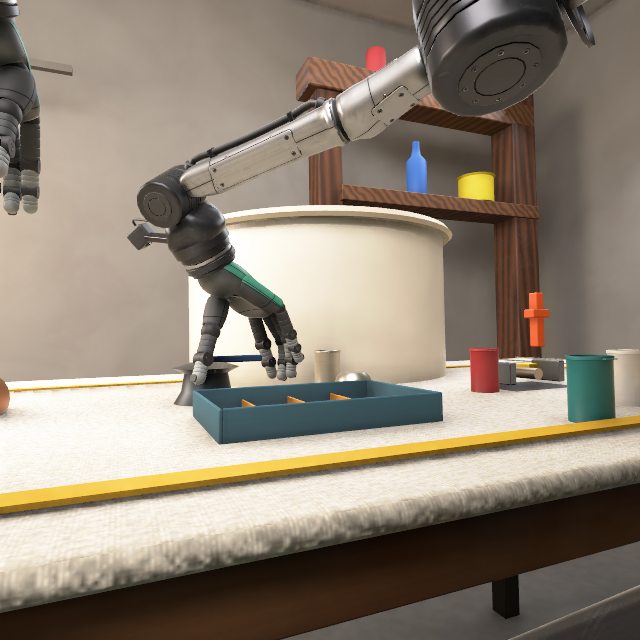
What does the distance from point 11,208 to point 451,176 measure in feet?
9.43

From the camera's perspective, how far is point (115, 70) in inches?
89.32

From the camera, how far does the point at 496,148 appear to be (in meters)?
2.66

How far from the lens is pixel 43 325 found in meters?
2.12

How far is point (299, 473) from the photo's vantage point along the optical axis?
274 millimetres

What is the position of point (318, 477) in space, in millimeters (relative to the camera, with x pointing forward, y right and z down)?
(266, -1, 88)

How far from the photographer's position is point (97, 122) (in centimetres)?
223.1

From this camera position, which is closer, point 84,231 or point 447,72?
point 447,72

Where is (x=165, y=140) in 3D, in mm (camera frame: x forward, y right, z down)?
(2346, -758, -881)

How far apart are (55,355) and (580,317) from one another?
9.399 ft

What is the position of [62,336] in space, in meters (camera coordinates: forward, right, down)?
(2.145, -1.156, 0.074)

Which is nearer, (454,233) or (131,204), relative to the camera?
(131,204)

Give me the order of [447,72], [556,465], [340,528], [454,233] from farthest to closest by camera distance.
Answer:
[454,233] → [447,72] → [556,465] → [340,528]

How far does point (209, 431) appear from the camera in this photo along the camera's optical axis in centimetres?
38.8

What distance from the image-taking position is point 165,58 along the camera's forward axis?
235.9 cm

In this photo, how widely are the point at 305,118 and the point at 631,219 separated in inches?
109.74

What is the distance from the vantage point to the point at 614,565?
1.71 m

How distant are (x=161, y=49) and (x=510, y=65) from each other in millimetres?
2500

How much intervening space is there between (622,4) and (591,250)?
4.419 ft

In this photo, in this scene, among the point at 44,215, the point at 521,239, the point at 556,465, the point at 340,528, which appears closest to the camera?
the point at 340,528

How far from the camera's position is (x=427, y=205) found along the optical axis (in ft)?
7.58

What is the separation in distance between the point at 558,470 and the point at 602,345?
290.5 centimetres

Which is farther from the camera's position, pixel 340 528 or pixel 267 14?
pixel 267 14
